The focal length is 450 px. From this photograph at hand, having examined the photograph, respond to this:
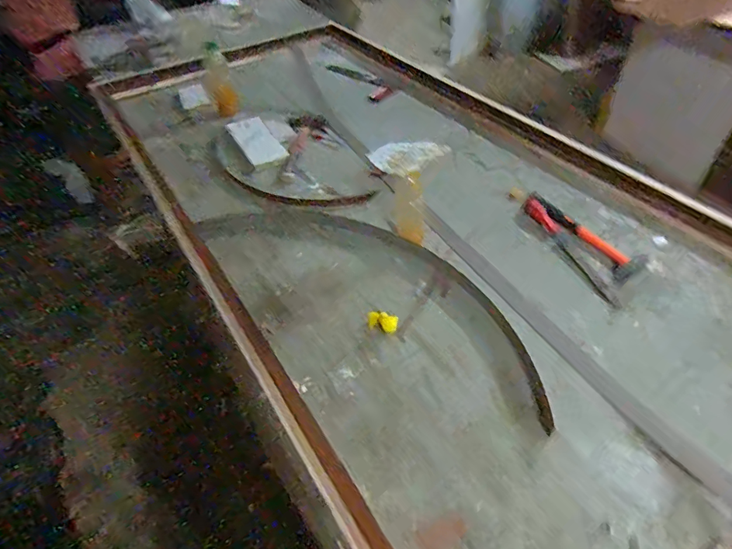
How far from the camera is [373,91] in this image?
1.322 meters

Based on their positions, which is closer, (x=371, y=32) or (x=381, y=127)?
(x=371, y=32)

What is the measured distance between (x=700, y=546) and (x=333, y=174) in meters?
1.162

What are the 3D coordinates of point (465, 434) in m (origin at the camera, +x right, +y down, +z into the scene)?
(0.152, 0.243, 0.680)

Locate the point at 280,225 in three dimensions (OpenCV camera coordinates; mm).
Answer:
(-187, -108, 1011)

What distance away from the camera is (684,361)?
0.714 m

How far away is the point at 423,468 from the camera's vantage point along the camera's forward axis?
0.652 metres

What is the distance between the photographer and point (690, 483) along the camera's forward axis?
56.7cm

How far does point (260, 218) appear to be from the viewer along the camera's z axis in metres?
1.021

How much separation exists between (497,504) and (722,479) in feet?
0.954

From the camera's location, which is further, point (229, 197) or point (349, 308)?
point (229, 197)

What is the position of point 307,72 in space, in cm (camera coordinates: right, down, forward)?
(-15.3, -53.5, 121.4)

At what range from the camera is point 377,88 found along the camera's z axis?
1.322 meters

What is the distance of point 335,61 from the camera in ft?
4.005

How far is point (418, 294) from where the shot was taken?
2.759ft

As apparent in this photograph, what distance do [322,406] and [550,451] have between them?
34.9 cm

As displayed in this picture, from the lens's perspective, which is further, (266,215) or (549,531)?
(266,215)

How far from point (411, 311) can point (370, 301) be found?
0.079 meters

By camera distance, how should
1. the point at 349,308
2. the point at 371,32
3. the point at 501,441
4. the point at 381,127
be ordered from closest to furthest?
the point at 501,441 < the point at 349,308 < the point at 371,32 < the point at 381,127

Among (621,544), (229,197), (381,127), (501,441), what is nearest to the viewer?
(621,544)

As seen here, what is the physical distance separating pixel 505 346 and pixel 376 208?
414 millimetres

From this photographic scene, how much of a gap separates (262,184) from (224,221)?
0.246 meters

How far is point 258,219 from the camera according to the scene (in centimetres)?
101.8
